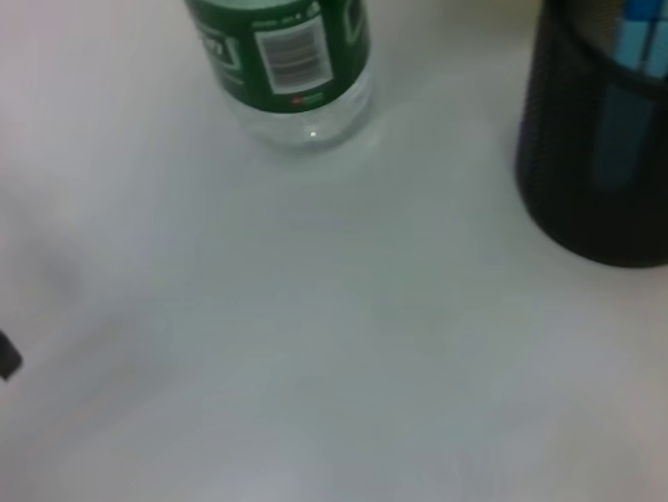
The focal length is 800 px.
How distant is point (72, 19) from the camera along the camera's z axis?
14.04 inches

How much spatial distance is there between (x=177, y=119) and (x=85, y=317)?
88 millimetres

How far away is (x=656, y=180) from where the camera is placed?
0.225m

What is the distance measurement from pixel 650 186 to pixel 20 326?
0.721ft

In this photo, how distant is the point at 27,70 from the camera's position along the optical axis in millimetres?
347

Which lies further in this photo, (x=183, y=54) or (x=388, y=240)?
(x=183, y=54)

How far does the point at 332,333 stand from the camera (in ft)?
0.920

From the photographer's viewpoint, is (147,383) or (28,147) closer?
(147,383)

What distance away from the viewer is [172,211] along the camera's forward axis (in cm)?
31.0

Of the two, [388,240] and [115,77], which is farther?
[115,77]

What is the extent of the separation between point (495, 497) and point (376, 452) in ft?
0.133

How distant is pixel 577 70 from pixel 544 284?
93mm

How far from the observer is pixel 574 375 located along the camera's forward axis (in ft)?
0.864

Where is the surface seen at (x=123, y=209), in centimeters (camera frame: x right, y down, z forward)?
(-8.0, -1.6, 31.3)

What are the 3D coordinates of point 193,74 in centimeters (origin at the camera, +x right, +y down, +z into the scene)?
(-5.7, -7.2, 33.6)

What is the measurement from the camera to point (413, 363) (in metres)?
0.272

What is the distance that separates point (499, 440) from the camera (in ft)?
0.844

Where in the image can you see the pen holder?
[644,138]
